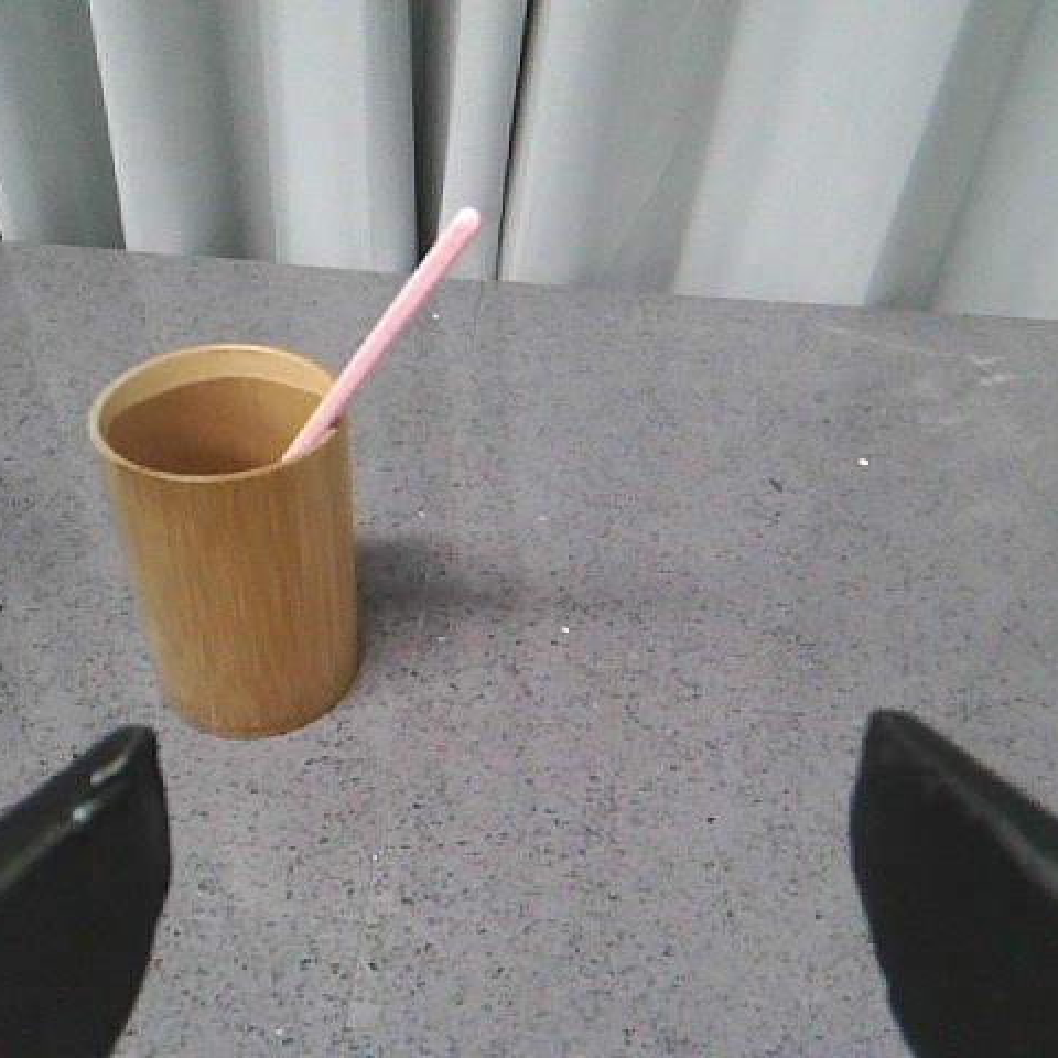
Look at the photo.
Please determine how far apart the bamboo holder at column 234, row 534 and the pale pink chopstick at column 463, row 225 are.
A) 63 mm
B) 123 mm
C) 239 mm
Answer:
B
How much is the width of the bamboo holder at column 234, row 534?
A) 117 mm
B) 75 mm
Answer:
B
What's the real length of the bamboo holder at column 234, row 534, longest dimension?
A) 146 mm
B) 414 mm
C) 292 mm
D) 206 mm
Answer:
A
